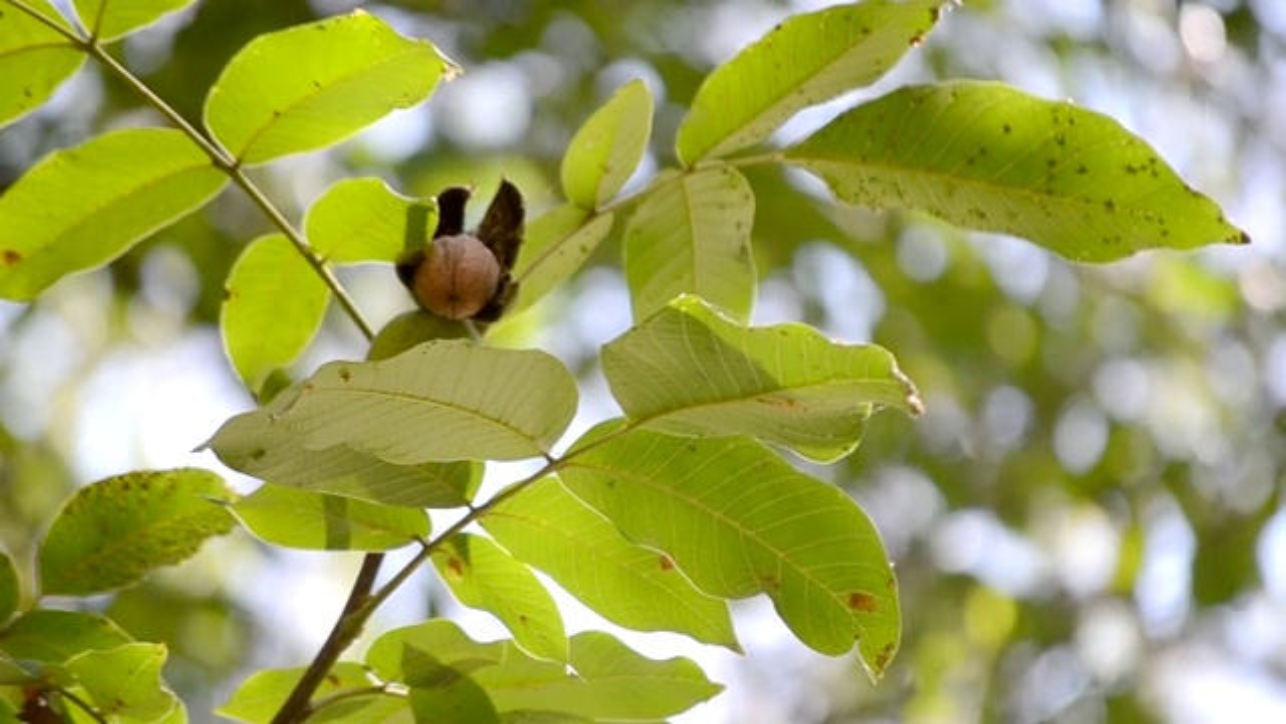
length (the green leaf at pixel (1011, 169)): 17.5 centimeters
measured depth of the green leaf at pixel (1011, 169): 100.3 centimeters
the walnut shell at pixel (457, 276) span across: 3.1 centimeters
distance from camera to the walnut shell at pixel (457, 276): 96.1 centimeters
